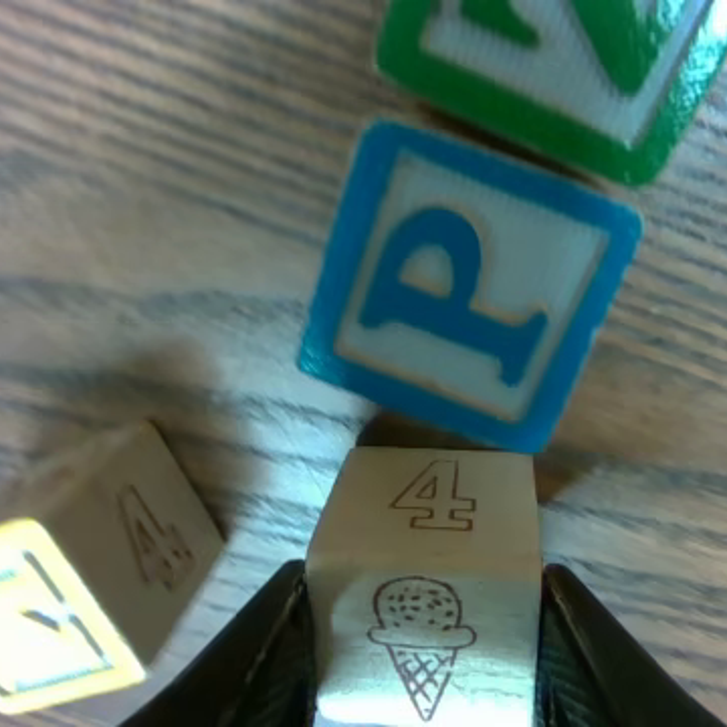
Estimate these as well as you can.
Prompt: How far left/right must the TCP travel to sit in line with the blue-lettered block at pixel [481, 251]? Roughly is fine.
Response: right 6 mm

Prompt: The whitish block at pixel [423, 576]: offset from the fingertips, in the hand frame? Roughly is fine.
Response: right 0 mm; up 10 mm; back 6 mm

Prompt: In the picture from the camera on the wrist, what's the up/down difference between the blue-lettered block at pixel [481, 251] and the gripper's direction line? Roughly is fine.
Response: up 53 mm

